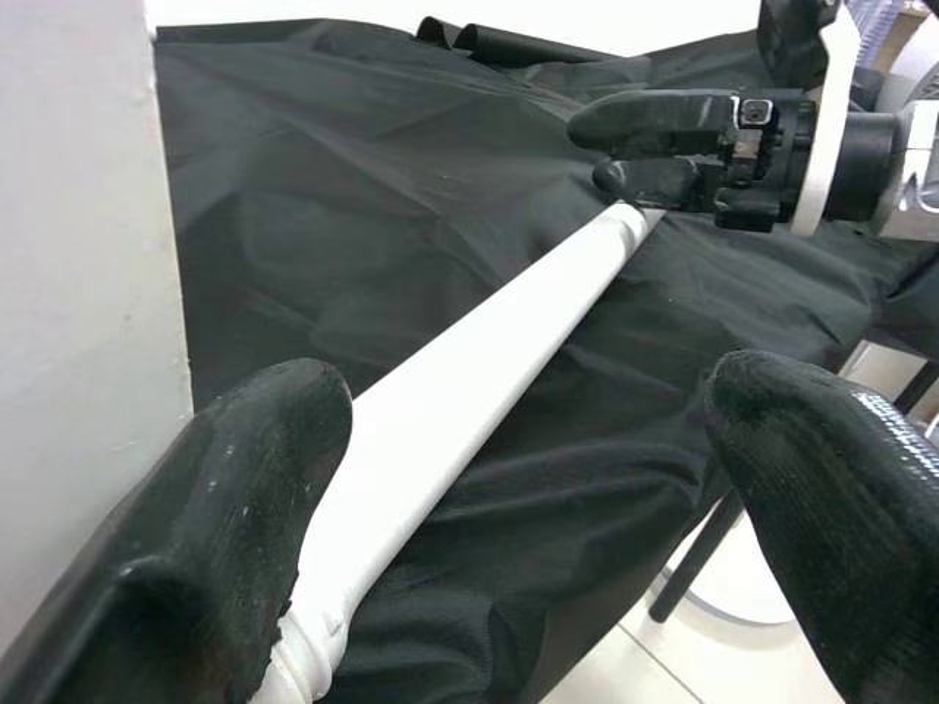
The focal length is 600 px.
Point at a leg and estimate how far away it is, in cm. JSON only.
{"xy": [484, 352], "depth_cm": 18.4}
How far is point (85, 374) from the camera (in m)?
0.070
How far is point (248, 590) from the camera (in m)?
0.063
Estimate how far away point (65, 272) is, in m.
0.065
